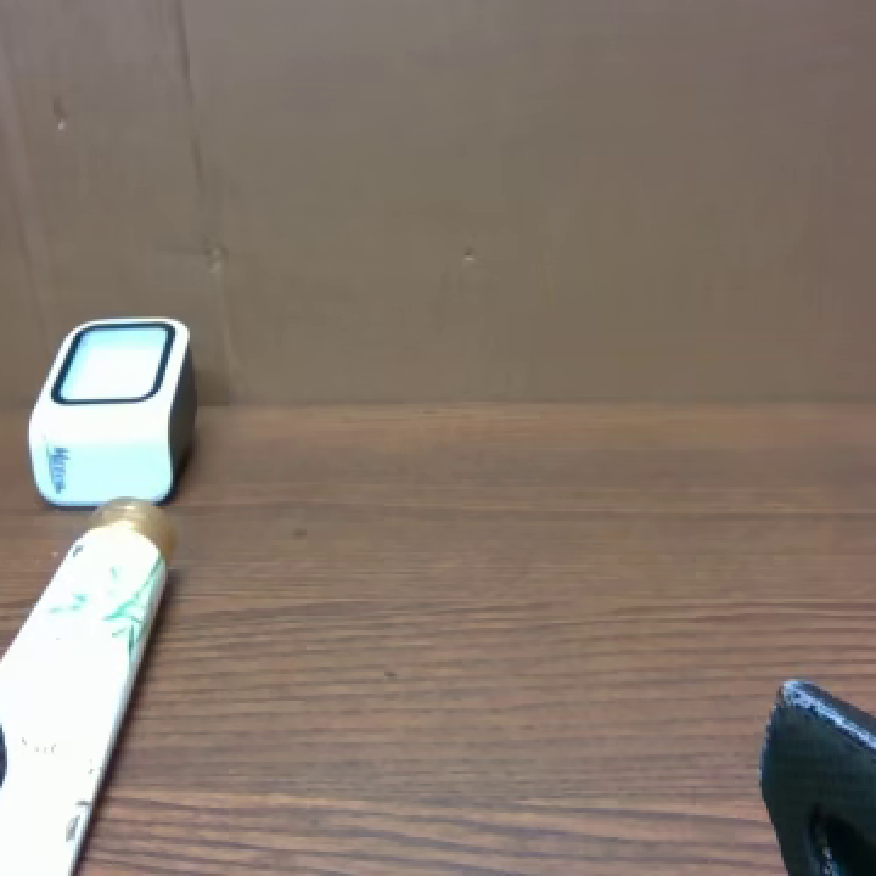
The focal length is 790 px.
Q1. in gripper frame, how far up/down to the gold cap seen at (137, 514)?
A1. Down 0.144m

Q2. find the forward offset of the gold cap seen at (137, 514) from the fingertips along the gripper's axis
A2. 0.295m

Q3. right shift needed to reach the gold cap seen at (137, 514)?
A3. Nope

